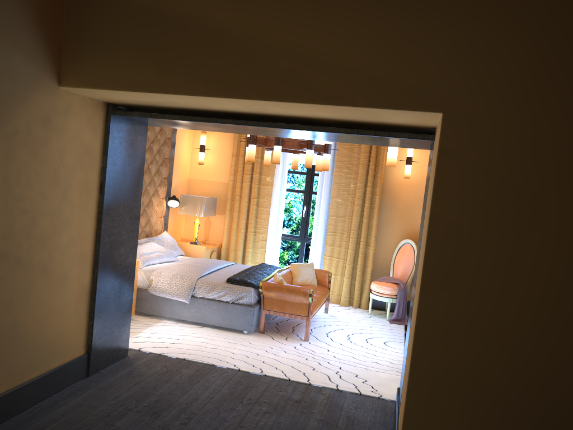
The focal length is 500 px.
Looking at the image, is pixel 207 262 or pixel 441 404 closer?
pixel 441 404

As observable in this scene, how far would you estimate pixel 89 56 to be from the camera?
3270 millimetres

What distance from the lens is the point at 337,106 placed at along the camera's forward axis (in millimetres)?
2916

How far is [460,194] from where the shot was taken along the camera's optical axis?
2.77 metres

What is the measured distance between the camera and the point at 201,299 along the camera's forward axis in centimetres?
569

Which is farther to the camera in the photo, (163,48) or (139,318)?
(139,318)

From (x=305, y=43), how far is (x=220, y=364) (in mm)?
2979

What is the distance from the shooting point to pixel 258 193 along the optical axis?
25.9 feet

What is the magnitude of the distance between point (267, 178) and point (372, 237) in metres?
1.88

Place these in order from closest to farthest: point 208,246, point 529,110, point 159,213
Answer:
point 529,110, point 159,213, point 208,246

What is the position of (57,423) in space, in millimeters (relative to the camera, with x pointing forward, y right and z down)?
(3251, -1502, 1298)

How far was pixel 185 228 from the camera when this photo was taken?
836 cm

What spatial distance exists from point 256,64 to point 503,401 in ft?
7.92

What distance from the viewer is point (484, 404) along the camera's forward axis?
2793 millimetres

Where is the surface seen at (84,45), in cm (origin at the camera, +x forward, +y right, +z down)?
(328, -133, -119)

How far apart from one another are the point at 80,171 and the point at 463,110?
2670 millimetres

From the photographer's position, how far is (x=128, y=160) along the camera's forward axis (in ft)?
13.8

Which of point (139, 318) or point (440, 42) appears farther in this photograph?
point (139, 318)

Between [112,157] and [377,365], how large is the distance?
323cm

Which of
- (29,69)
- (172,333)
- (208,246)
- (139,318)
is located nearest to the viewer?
(29,69)

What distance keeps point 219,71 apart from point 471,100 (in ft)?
4.92

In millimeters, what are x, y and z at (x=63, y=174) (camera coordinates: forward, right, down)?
(3480, -1564, -358)

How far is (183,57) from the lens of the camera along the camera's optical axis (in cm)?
312
